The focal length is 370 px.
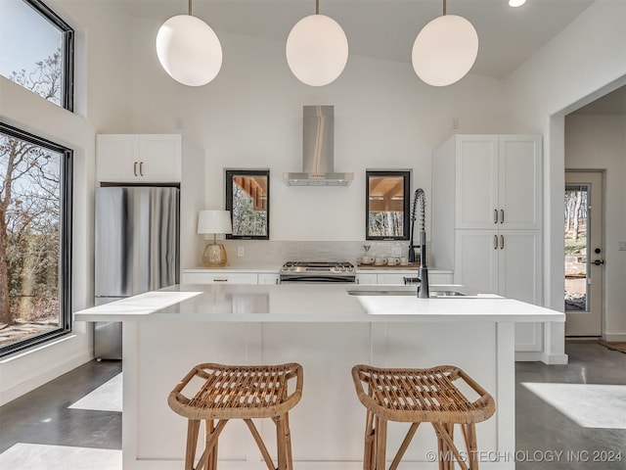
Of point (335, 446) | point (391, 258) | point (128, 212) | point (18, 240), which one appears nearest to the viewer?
point (335, 446)

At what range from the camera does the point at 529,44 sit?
3625 millimetres

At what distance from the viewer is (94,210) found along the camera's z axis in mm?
3574

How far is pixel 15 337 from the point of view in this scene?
9.28ft

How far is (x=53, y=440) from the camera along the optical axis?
214cm

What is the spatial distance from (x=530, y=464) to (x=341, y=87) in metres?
3.89

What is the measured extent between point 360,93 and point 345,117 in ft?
1.07

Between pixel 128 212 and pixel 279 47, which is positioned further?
pixel 279 47

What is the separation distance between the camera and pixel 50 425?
2.31 m

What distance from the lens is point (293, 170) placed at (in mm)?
4375

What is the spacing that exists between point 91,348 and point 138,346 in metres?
2.34

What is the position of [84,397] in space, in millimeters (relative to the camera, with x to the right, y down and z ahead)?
(-1670, 1183, 2723)

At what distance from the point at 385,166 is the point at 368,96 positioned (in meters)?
0.85

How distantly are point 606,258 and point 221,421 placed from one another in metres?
5.08

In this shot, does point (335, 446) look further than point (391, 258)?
No

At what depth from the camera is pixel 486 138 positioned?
362 cm

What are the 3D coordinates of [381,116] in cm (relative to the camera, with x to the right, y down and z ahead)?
(81, -139, 437)

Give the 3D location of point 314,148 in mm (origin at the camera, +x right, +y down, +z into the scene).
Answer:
(16, -960, 4129)

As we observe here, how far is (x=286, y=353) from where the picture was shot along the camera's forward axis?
174 cm

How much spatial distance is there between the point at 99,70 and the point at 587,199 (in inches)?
224

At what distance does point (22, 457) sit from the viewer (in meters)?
1.98

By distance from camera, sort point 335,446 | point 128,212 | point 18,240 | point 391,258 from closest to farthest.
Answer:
point 335,446 → point 18,240 → point 128,212 → point 391,258

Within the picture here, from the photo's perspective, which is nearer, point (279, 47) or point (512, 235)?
point (512, 235)
